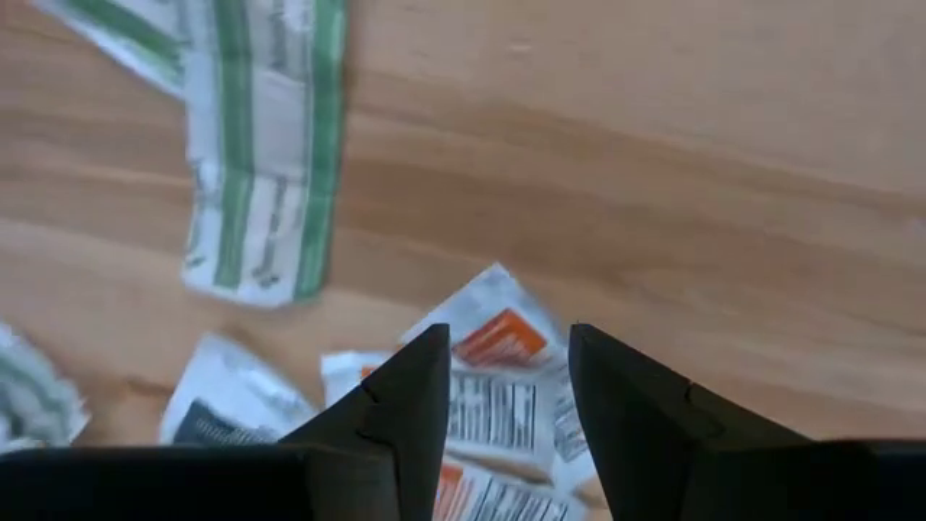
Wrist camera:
In the camera picture, the vertical way to aim at the green-striped strip is up.
With respect to the fingers, the green-striped strip is located on the left.
